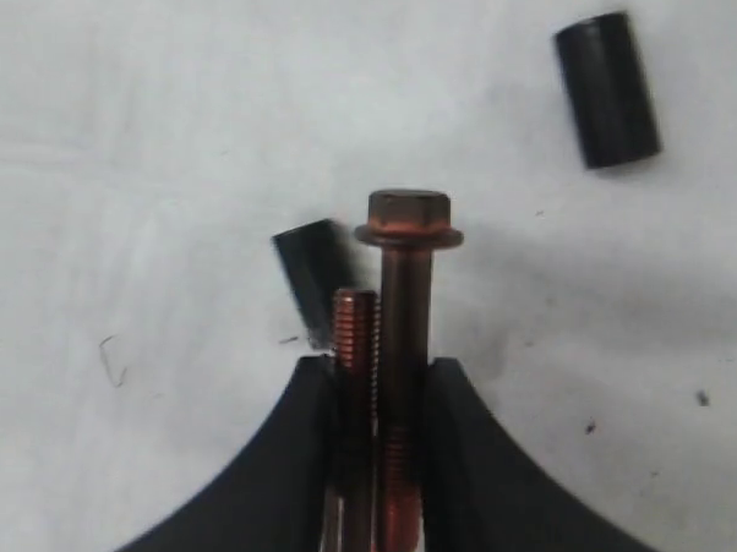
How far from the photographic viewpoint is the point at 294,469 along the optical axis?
0.267 ft

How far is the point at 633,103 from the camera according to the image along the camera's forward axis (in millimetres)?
140

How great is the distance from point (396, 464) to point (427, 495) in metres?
0.011

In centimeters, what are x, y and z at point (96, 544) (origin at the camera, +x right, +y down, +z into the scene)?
(-9.2, 9.0, 21.1)

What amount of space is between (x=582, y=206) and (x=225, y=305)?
0.343 feet

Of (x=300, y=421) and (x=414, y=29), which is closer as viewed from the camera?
(x=300, y=421)

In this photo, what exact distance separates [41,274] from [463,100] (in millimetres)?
142

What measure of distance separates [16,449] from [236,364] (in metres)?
0.090

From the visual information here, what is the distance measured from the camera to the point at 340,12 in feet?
0.513

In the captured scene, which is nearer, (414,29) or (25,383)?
(414,29)

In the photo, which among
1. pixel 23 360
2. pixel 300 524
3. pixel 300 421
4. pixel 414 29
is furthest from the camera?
pixel 23 360

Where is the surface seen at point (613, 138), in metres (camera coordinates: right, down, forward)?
(0.058, -0.032, 0.141)

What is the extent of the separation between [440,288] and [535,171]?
40 millimetres

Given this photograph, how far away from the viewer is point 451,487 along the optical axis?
3.14 inches

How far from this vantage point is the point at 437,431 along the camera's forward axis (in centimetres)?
9.3

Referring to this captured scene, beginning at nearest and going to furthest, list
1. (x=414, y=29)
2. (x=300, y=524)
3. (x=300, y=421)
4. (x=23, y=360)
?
1. (x=300, y=524)
2. (x=300, y=421)
3. (x=414, y=29)
4. (x=23, y=360)

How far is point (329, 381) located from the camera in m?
0.107

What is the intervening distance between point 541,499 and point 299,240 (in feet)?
0.327

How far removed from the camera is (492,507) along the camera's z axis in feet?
0.243

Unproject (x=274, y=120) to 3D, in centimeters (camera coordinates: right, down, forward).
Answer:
(-2.6, -4.3, 16.6)

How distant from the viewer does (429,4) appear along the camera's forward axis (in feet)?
0.496

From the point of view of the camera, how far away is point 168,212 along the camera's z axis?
0.179 m

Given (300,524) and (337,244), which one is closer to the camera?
(300,524)
